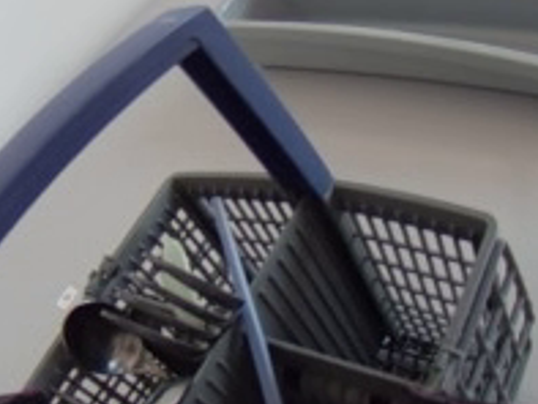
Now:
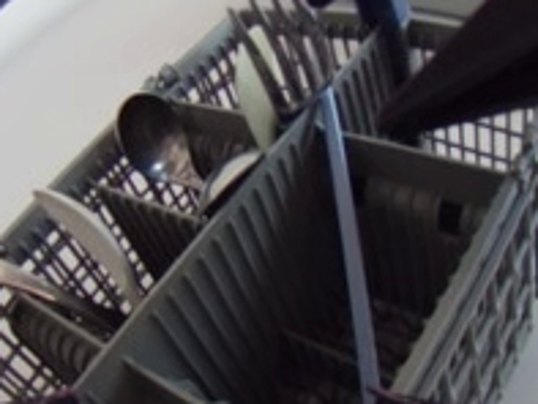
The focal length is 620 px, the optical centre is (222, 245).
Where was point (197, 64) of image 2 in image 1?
[137, 247]
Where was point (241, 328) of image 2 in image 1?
out of view
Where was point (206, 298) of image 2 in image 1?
out of view
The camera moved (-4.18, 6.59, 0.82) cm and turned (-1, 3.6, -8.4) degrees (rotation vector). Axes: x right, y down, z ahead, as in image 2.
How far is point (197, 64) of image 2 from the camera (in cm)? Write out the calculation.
In image 1: (137, 247)
Lens distortion: too large to triangulate
Estimated depth ≈ 25.2 cm
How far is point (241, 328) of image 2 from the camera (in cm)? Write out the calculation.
In image 1: out of view, so can't triangulate
Estimated depth ≈ 19.8 cm
